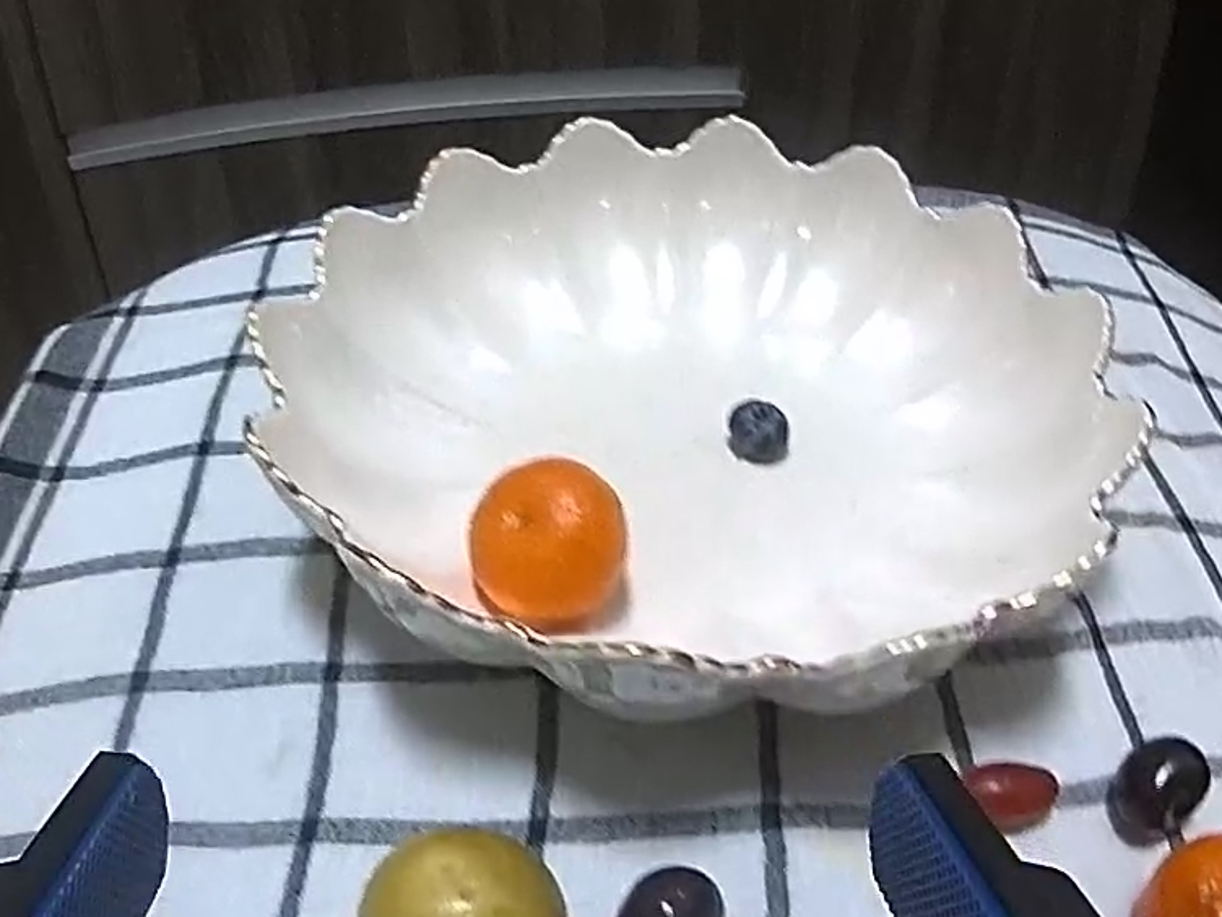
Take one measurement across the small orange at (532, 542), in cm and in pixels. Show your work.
Real span ≈ 4.4 cm
Endpoints: (468, 542), (626, 542)
Apparent span = 626 - 468 = 158 px
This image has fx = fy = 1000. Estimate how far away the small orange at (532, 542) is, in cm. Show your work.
Depth = focal length × real span / apparent span = 1000 × 4.4 / 158 = 27.8 cm
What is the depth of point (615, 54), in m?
0.756
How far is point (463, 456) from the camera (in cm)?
34.6
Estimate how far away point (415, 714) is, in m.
0.276
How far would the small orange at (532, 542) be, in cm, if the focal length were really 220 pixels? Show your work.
Depth = focal length × real span / apparent span = 220 × 4.4 / 158 = 6.1 cm
